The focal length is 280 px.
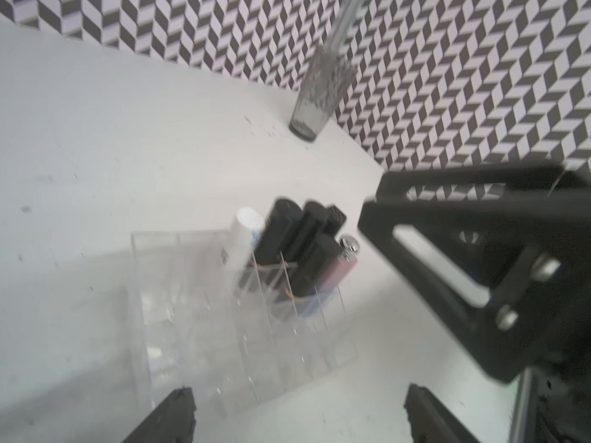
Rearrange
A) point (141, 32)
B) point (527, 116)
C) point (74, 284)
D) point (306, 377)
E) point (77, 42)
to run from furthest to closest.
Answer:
point (527, 116), point (141, 32), point (77, 42), point (306, 377), point (74, 284)

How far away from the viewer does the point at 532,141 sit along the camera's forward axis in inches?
21.20

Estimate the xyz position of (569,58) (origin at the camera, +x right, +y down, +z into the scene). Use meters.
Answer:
(0.450, -0.254, 0.493)

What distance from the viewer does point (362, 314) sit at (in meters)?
0.316

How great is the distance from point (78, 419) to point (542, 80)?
0.743 m

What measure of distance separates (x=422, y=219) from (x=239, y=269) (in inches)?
4.99

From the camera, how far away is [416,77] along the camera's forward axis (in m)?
0.653

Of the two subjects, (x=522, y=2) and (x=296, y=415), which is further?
(x=522, y=2)

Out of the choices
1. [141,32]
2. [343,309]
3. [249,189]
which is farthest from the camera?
[141,32]

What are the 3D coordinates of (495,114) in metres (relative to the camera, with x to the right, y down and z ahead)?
(0.385, -0.194, 0.570)

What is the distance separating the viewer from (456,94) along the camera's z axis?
0.607m

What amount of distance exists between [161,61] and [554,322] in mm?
623

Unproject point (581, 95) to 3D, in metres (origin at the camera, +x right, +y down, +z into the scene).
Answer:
(0.470, -0.196, 0.489)

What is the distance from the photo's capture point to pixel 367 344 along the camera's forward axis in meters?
0.288

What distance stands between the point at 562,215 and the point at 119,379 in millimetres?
230

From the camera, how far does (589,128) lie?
1.607ft

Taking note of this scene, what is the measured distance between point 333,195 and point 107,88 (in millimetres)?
359

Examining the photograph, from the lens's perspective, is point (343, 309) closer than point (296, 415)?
No

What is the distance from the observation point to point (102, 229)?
0.236 meters

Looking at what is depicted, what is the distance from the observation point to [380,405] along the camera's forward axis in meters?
0.245

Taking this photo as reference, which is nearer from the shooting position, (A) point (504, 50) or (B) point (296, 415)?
(B) point (296, 415)

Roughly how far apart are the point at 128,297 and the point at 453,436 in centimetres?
21.5

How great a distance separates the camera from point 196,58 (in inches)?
22.24
